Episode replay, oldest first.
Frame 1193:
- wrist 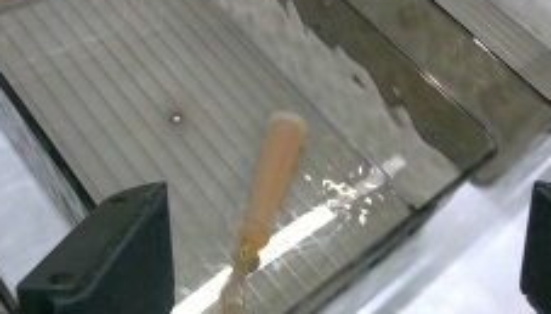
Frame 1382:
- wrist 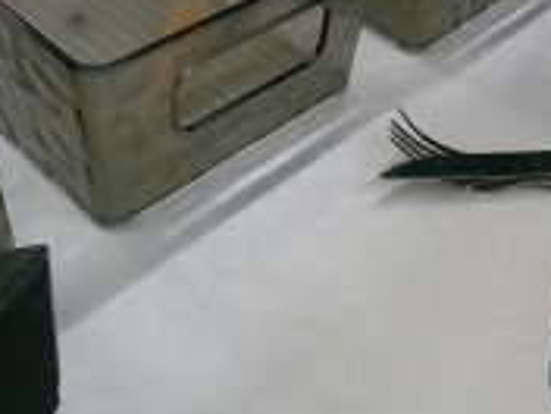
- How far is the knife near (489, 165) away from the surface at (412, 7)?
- 100 mm
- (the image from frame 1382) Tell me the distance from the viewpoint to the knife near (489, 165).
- 303 mm
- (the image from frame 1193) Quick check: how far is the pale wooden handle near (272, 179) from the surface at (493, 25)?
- 230 mm
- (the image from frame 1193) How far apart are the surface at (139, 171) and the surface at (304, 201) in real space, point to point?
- 85 mm
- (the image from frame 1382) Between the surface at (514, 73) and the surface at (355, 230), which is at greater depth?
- The surface at (514, 73)
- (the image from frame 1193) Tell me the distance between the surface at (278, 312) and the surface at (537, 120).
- 156 mm
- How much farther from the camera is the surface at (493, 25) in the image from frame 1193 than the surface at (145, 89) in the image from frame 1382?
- 158 mm
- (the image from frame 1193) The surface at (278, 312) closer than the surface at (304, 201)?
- Yes
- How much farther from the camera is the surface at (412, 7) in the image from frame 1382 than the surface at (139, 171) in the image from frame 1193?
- 85 mm
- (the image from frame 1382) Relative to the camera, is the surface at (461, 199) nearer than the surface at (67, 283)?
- No
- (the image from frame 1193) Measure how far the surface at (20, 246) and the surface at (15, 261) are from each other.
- 7 mm
